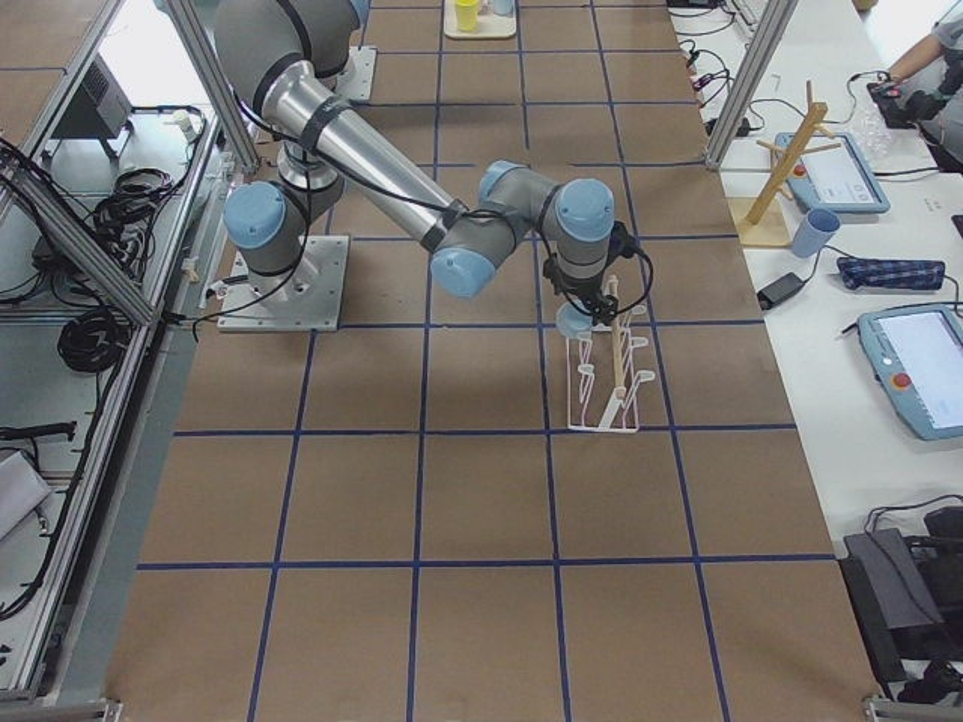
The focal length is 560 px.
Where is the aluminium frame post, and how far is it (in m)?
(769, 32), 1.104 m
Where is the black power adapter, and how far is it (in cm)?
(778, 291), 128.5 cm
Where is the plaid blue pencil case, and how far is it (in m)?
(873, 273), 1.292 m
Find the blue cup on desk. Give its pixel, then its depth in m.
(819, 226), 1.301 m
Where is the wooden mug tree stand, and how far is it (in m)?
(766, 218), 1.401 m
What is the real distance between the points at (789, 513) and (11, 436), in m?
2.158
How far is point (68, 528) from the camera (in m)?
1.617
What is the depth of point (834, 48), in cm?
179.0
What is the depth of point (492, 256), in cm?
72.3
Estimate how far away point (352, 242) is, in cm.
129.1
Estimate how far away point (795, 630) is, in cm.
88.8
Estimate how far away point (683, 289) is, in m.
1.223
